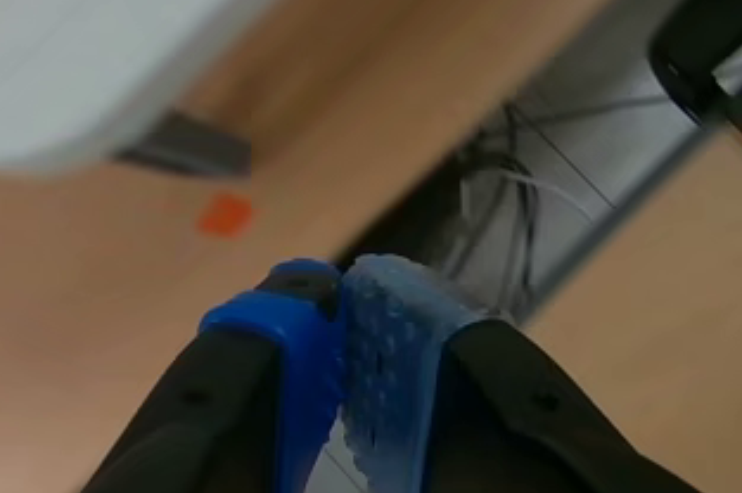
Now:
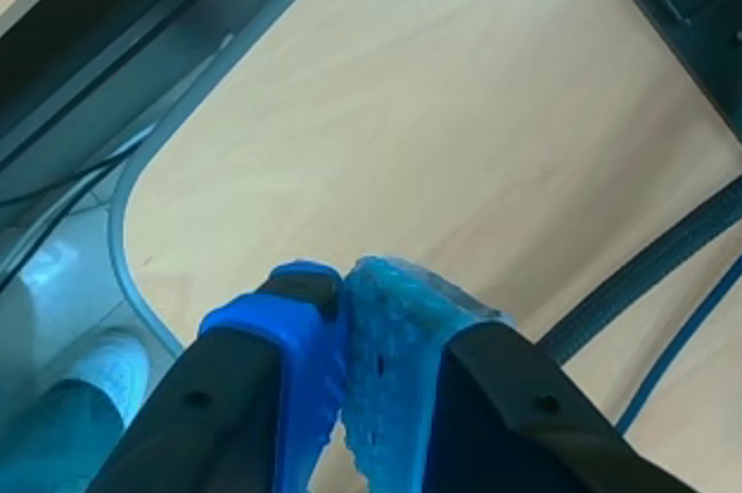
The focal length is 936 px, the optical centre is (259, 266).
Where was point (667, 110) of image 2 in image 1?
out of view
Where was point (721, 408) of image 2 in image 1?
out of view
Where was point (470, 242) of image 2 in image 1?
out of view
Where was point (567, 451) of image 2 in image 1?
on the gripper
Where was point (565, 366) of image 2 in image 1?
out of view
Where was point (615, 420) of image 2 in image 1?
out of view
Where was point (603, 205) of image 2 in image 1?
out of view
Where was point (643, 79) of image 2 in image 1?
out of view
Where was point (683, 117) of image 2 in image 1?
out of view
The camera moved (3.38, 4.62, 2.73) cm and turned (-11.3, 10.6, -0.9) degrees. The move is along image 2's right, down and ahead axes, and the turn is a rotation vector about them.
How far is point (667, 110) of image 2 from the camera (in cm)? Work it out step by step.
In image 1: out of view, so can't triangulate
Estimated depth ~ 37.6 cm
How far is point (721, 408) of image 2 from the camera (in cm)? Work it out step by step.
In image 1: out of view, so can't triangulate
Estimated depth ~ 39.8 cm
